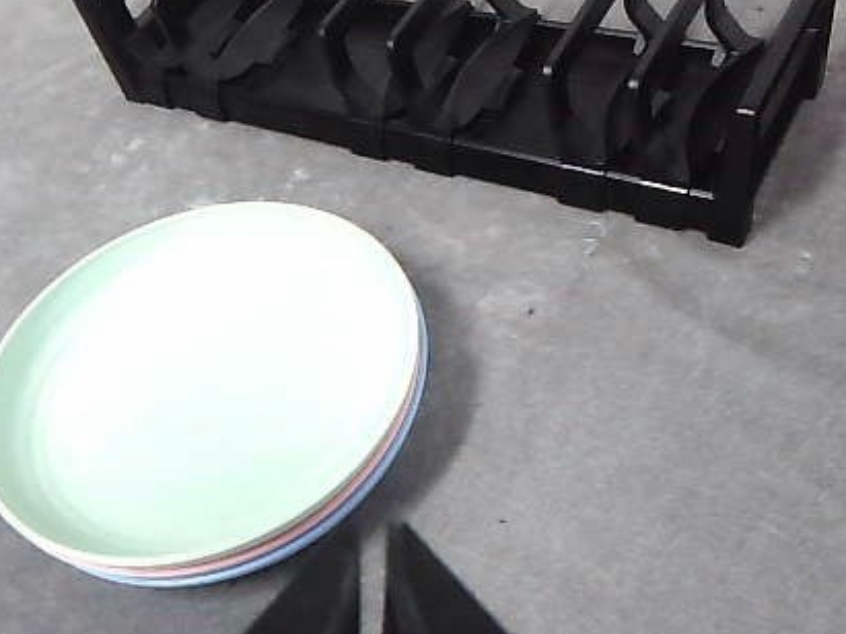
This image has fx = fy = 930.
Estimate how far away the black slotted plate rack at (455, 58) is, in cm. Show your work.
Physical span ≈ 41.2 cm
Opposite edges: (94, 37), (814, 98)
Span in the image = √((814 - 94)² + (98 - 37)²) = 723 px
Depth = focal length · physical span / span in the image = 930 · 41.2 / 723 = 53.0 cm
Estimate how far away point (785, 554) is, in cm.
33.8
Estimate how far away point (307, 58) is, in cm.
56.0
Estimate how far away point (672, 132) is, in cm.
45.7
